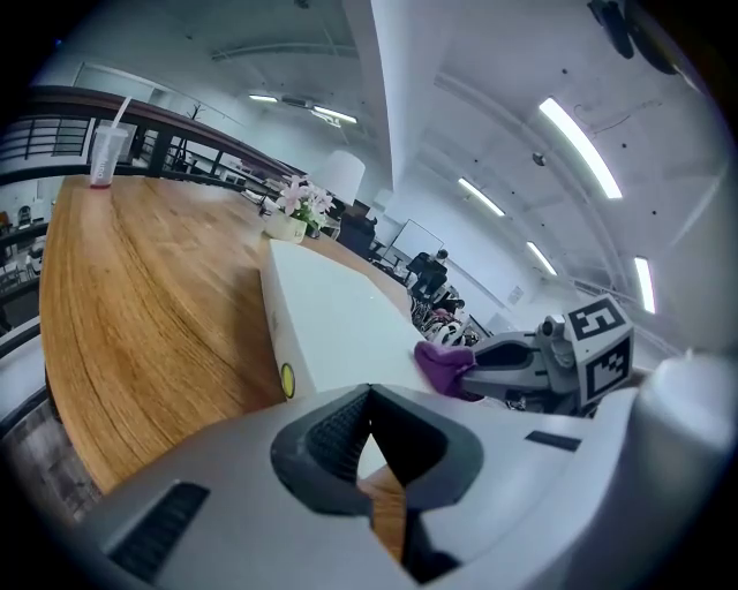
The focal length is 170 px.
[request] How far apart are pixel x=519, y=281 and pixel x=477, y=224 in real space, point to point?
1) 1.07 meters 2) 2.03 meters
[reply] 2
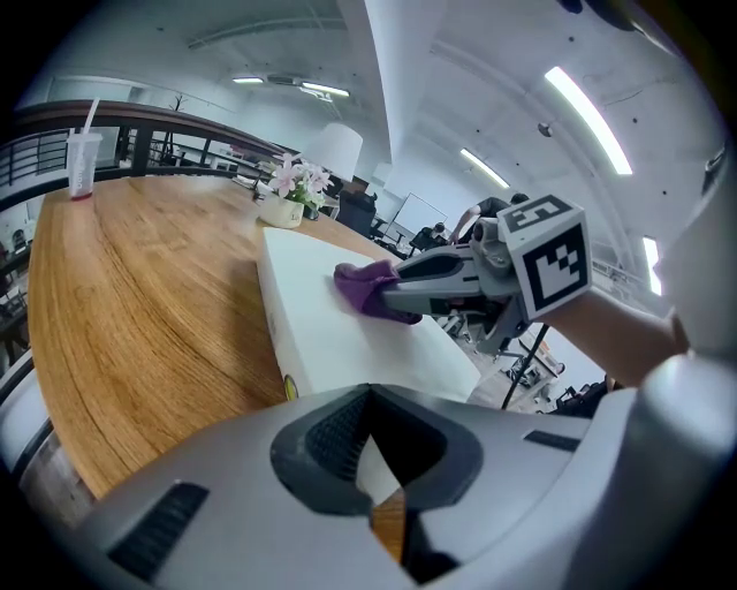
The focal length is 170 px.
[request] How far apart are pixel x=486, y=157 and pixel x=411, y=262 in real space, point to point?
1) 4.65 meters 2) 3.15 meters
[reply] 1
